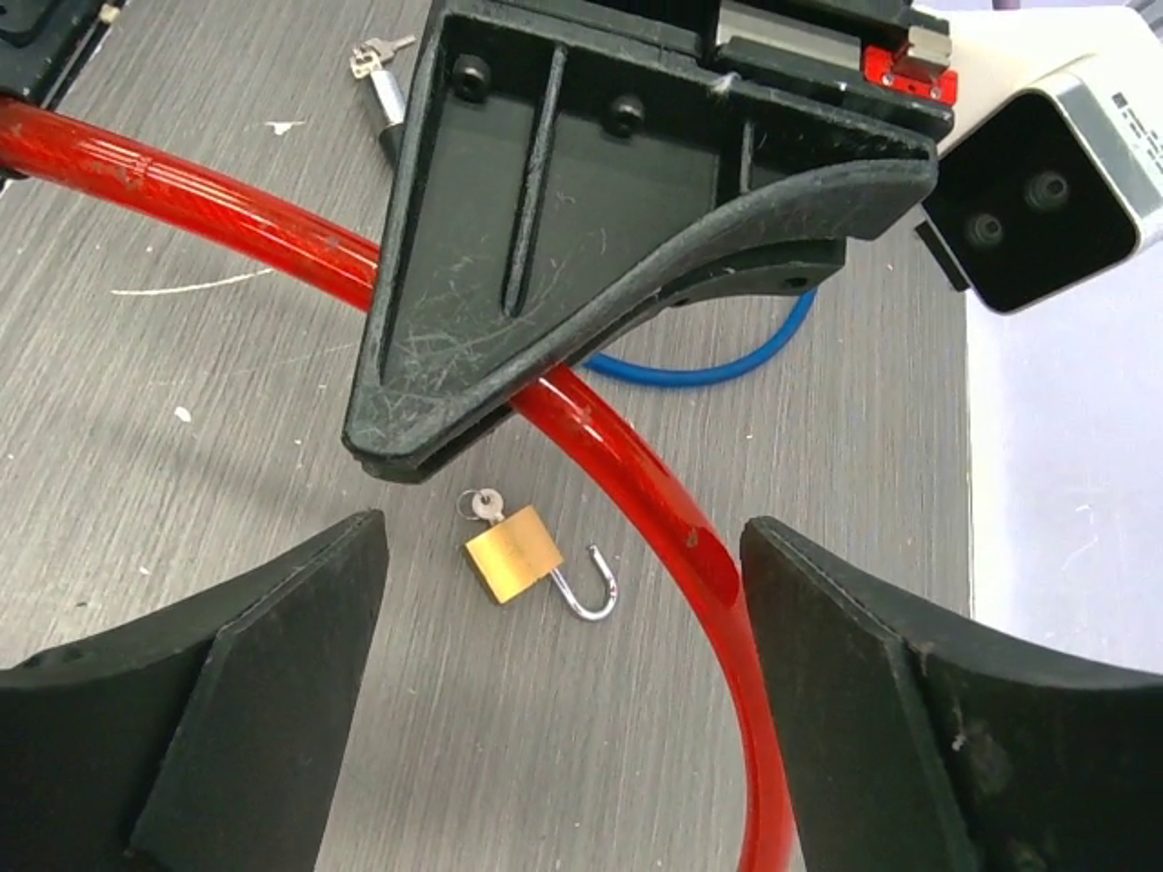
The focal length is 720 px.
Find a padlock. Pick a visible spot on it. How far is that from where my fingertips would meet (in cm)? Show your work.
Where the fingertips would meet: at (561, 530), depth ≈ 14.9 cm
Padlock: at (515, 553), depth ≈ 40.1 cm
Forward = object depth - fingertip depth = 40.1 - 14.9 = 25.2 cm
Right of the fingertips ≈ -3.0 cm
Down from the fingertips ≈ 4.3 cm
Distance = √(forward² + right² + down²) = √(25.2² + (-3.0)² + 4.3²) = 25.7 cm
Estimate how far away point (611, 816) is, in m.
0.401
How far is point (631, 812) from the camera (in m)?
0.407
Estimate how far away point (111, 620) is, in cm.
32.4
